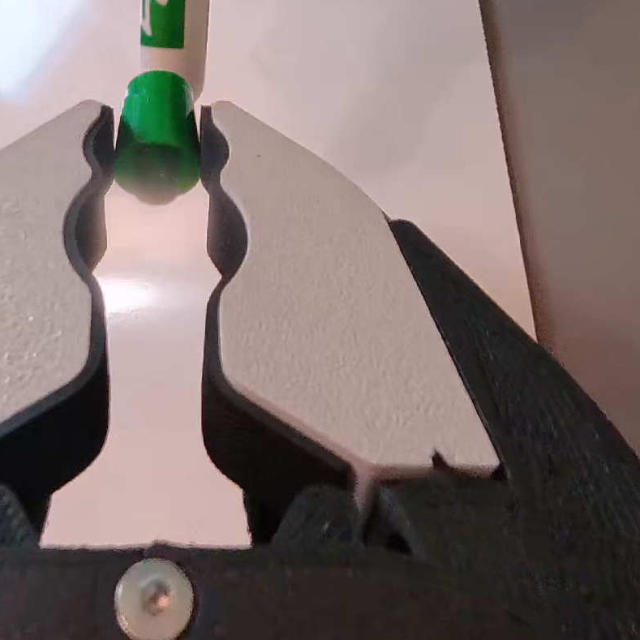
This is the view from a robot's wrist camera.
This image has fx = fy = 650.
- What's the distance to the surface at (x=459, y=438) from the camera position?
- 7.7 cm from the camera.
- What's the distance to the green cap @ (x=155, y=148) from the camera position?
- 11.8 cm from the camera.
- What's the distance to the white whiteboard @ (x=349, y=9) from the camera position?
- 21.8 cm from the camera.
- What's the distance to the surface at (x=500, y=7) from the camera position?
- 21.1 cm from the camera.
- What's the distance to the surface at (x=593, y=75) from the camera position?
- 20.4 cm from the camera.
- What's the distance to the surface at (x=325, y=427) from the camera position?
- 7.4 cm from the camera.
